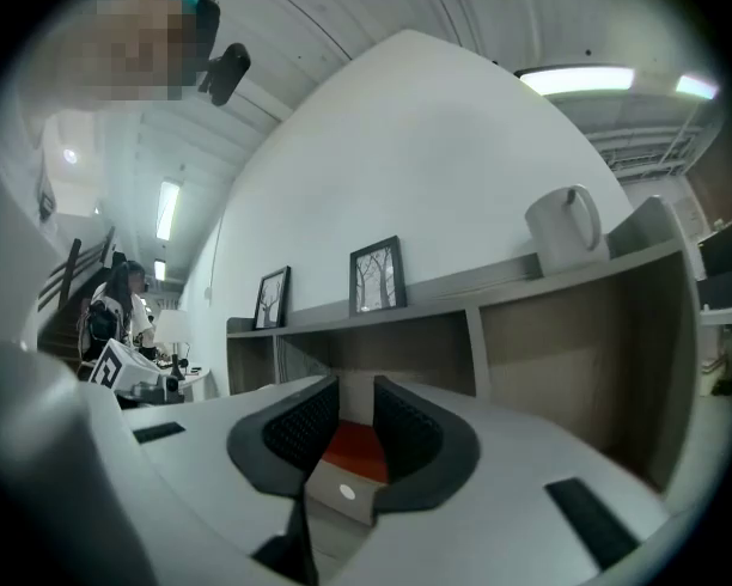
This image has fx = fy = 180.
Checking point (x=242, y=147) against point (x=361, y=234), the one with less depth is point (x=361, y=234).
As far as I can tell, point (x=354, y=303) is 356 mm from the camera.
Seen from the camera, point (x=319, y=340) lies at a depth of 388 mm.
